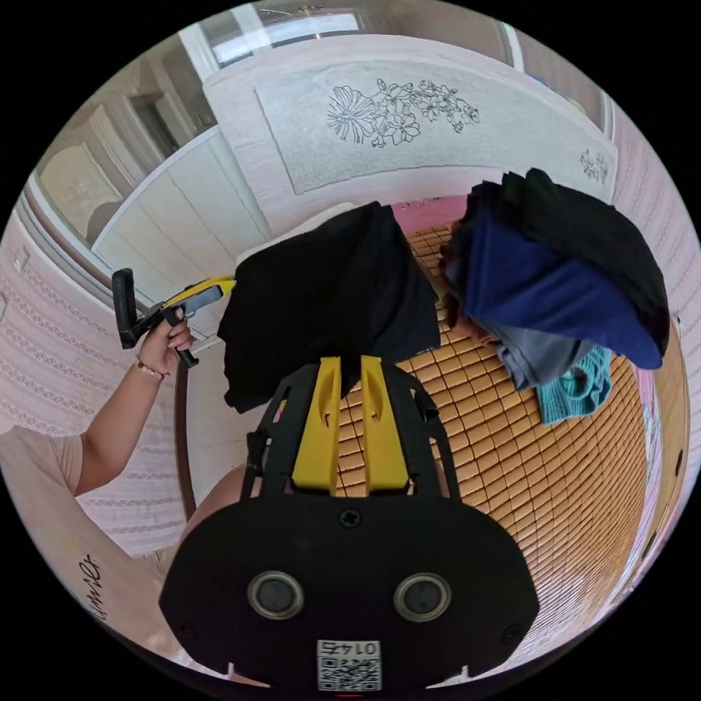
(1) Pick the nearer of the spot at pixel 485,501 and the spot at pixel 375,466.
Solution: The spot at pixel 375,466.
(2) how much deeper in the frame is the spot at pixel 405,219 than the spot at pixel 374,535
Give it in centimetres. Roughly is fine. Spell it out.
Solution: Forty-three centimetres.
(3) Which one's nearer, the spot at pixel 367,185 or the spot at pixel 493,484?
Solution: The spot at pixel 493,484.
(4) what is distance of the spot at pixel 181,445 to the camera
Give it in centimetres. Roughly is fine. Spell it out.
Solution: Ninety-two centimetres.
